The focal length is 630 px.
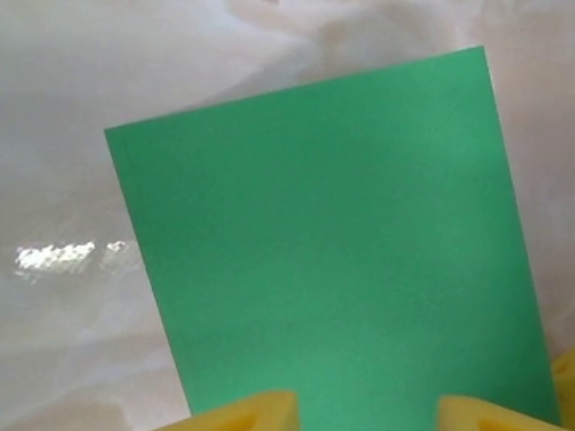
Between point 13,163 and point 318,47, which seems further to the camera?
point 318,47

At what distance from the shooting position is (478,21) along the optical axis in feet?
0.560

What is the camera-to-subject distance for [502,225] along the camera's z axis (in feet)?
0.430

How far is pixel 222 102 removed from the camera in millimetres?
135

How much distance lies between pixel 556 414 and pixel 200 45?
11.3cm

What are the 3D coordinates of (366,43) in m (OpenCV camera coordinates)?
(0.020, -0.042, 0.153)

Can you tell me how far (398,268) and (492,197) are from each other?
0.083ft

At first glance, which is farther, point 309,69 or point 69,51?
point 309,69

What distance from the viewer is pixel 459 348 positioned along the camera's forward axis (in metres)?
0.133

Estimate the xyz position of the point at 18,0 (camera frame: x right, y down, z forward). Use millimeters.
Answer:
(-48, -39, 117)

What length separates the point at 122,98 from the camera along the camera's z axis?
0.412 feet

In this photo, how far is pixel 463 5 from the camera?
0.552 feet

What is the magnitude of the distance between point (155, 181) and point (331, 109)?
1.46 inches

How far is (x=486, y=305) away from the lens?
0.133 m

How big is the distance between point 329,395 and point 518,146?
94mm

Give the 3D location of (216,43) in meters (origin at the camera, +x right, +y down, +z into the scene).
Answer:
(-0.015, -0.036, 0.134)

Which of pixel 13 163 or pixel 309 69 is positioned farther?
pixel 309 69

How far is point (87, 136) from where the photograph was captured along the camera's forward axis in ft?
0.402

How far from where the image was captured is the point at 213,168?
0.126 metres

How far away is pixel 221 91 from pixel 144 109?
0.055 feet

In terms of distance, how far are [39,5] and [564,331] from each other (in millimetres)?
165
